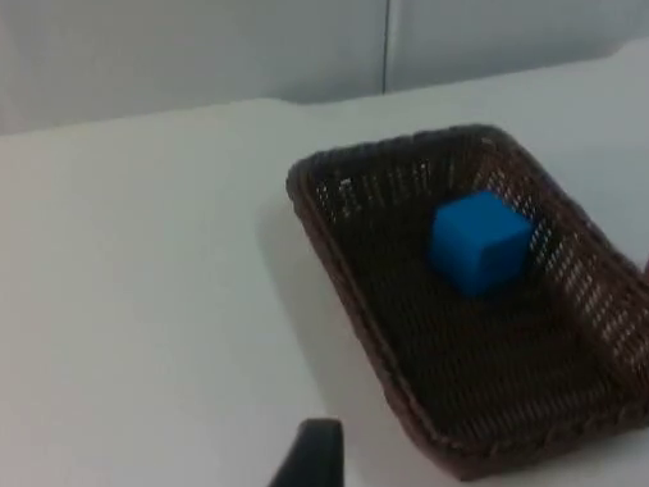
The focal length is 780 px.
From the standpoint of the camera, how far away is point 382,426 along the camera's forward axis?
0.502 metres

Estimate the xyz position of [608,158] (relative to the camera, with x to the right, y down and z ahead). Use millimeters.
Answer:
(261, -78, 721)

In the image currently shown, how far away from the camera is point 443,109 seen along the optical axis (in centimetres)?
79.1

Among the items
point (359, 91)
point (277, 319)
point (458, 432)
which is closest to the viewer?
point (458, 432)

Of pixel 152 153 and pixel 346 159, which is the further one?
pixel 152 153

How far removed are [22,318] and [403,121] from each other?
0.397m

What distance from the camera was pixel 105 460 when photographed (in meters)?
0.488

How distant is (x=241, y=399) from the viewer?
521 mm

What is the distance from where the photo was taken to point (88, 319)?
1.904 feet

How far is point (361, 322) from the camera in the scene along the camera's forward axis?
1.583 ft

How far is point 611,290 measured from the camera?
0.522 metres

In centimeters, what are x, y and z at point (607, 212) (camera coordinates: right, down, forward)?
(23.9, -2.7, 66.3)

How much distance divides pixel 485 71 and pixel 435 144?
0.275m

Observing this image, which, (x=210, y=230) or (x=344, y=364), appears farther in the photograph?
(x=210, y=230)

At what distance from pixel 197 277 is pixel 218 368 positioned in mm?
95

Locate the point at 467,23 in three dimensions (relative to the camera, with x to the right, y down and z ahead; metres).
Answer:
(0.149, -0.228, 0.819)

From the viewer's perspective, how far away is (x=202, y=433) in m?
0.501

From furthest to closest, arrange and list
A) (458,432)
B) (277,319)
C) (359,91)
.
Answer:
(359,91)
(277,319)
(458,432)

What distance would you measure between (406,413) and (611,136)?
437 millimetres

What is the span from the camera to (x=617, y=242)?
0.632 metres

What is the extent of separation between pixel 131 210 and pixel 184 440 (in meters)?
0.247

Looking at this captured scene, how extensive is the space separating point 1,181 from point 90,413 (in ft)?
0.956
